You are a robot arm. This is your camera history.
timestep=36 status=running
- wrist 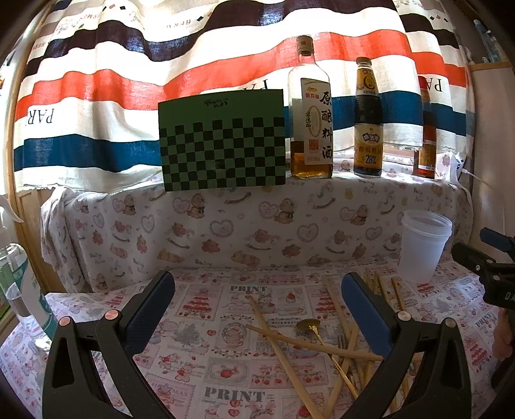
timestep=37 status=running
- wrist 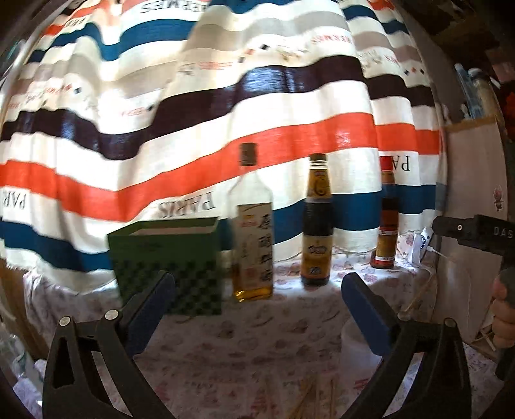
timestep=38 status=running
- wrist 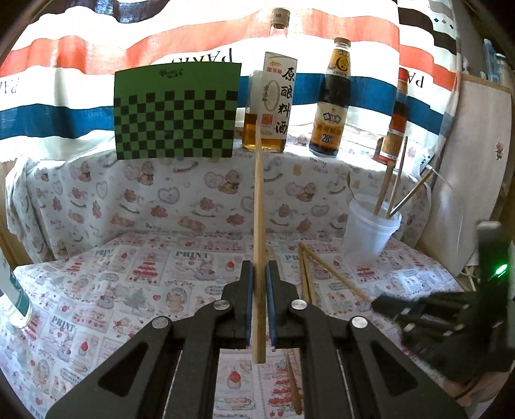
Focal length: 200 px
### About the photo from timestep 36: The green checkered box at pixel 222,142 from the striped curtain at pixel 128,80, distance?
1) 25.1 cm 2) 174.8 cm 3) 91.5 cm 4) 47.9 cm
1) 25.1 cm

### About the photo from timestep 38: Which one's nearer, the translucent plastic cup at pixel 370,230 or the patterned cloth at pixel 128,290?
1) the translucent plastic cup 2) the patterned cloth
2) the patterned cloth

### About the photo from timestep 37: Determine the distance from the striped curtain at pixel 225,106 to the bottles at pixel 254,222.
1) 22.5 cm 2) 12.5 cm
1) 22.5 cm

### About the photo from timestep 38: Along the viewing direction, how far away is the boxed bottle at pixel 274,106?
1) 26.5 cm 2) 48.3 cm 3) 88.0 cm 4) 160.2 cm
1) 26.5 cm

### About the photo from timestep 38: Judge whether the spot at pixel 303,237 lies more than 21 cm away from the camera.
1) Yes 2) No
1) Yes

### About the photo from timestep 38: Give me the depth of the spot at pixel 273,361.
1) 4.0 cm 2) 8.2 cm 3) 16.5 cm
3) 16.5 cm

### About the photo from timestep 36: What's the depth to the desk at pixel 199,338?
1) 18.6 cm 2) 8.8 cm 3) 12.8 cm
1) 18.6 cm

